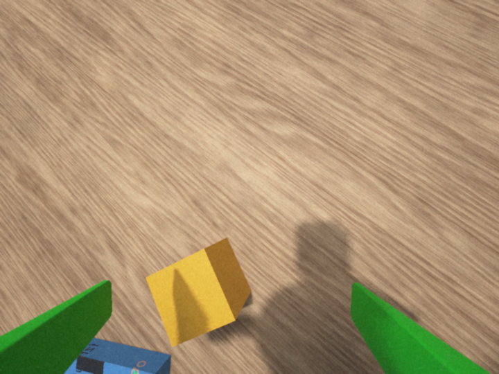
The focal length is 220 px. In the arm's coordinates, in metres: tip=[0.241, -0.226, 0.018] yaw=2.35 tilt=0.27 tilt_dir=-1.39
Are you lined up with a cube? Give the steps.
Cube: at (199, 292)
Spot straight below the gripper: (263, 253)
Error right in the picture ~ -0.032 m
Error up in the picture ~ -0.016 m
Picture right, in the arm's axes = (cos(yaw), sin(yaw)) = (cos(2.35), sin(2.35)) = (-0.703, 0.711)
Picture up, in the arm's axes = (-sin(yaw), cos(yaw)) = (-0.711, -0.703)
Move = error right * picture right + error up * picture up = -0.032 * (-0.703, 0.711) + (-0.016) * (-0.711, -0.703) = (0.034, -0.012) m
Goal = tip + move = (0.241, -0.226) + (0.034, -0.012) = (0.275, -0.238) m
Length of the move = sqrt(0.034**2 + (-0.012)**2) = 0.036 m
Lined up (within 0.02 m)? 0.036 >= 0.02, so no
